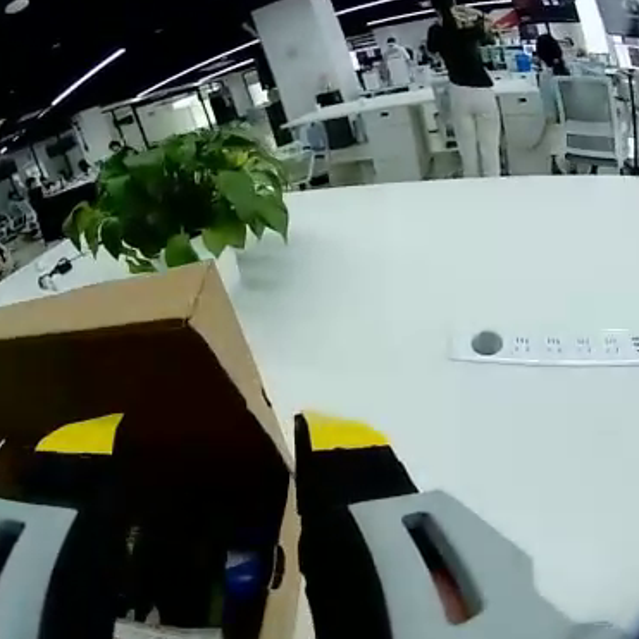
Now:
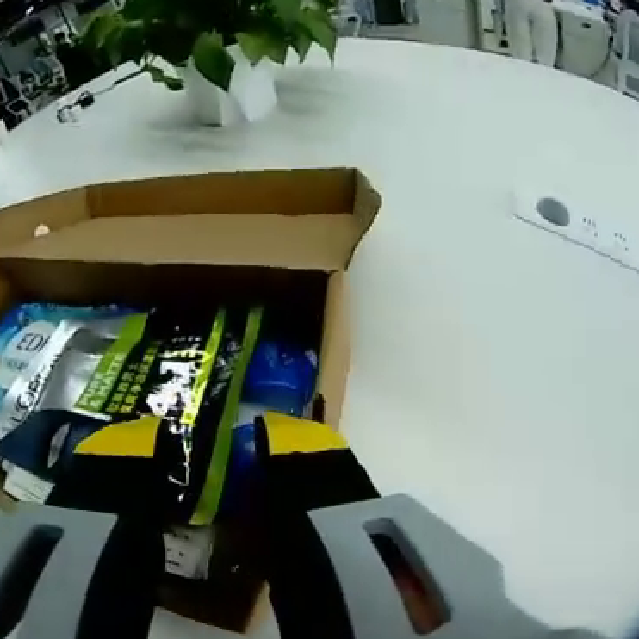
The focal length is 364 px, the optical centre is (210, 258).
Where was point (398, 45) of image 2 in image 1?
[347, 192]
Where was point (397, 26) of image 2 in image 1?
[348, 148]
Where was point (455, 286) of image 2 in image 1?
[397, 436]
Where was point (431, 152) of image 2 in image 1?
[376, 313]
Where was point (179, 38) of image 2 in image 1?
[151, 236]
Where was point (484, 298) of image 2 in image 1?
[422, 440]
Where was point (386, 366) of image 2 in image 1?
hidden
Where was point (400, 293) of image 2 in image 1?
hidden
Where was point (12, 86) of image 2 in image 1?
out of view
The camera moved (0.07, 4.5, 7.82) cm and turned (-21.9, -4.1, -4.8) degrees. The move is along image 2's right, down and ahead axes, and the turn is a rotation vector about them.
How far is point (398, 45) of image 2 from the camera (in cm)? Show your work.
Match in image 1: (347, 192)
Lens distortion: too large to triangulate
Depth ≈ 65.4 cm
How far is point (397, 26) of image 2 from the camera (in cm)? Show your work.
Match in image 1: (348, 148)
Lens distortion: too large to triangulate
Depth ≈ 330.3 cm
